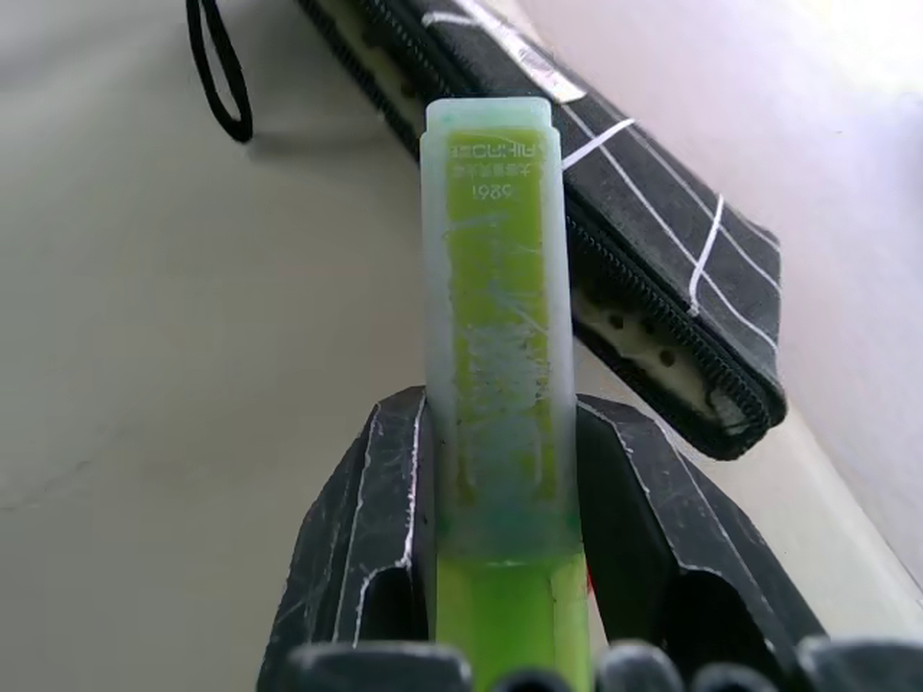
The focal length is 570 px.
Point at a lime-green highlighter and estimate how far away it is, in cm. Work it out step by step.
Location: (511, 565)
Edges: (429, 398), (573, 392)
Size in the image = √((573 − 429)² + (398 − 392)²) = 144 px
True size ≈ 2.3 cm
Depth = focal length × true size / size in the image = 570 × 2.3 / 144 = 9.1 cm
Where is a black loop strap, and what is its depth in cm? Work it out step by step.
Location: (238, 129)
Edges: (201, 76), (239, 63)
Size in the image = √((239 − 201)² + (76 − 63)²) = 40 px
True size ≈ 1.2 cm
Depth = focal length × true size / size in the image = 570 × 1.2 / 40 = 17.1 cm
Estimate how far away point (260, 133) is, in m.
0.173
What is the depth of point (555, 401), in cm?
8.8
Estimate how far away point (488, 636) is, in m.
0.084
